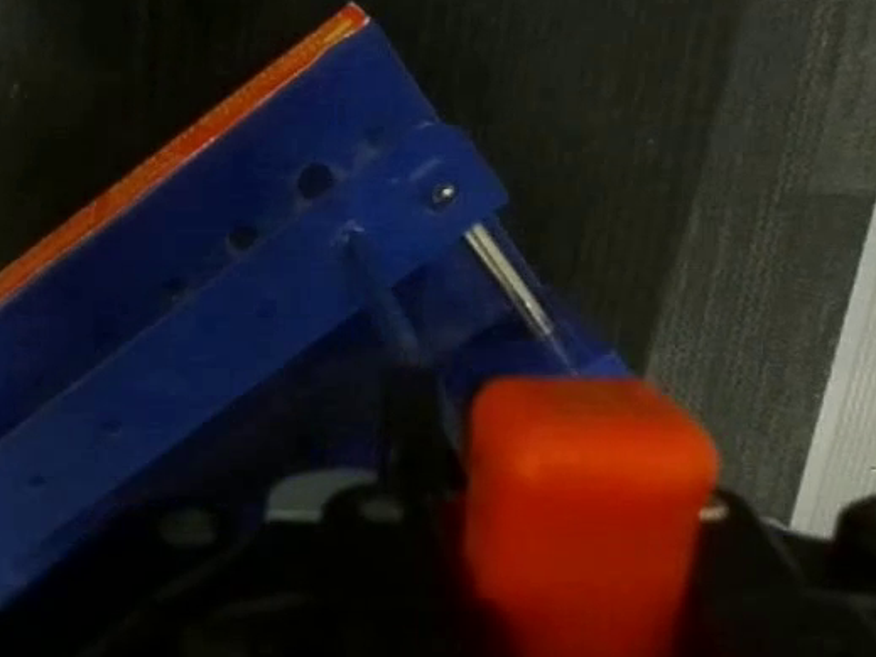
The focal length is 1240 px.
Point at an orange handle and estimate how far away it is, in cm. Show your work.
Pixel: (586, 544)
Edge pixels: (463, 555), (694, 566)
Apparent size = sqrt((694 - 463)^2 + (566 - 555)^2) = 231 px
Real size: about 2.1 cm
Depth = focal length * real size / apparent size = 1240 * 2.1 / 231 = 11.3 cm
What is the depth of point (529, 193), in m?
0.302
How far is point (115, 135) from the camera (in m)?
0.293
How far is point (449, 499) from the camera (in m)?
0.130
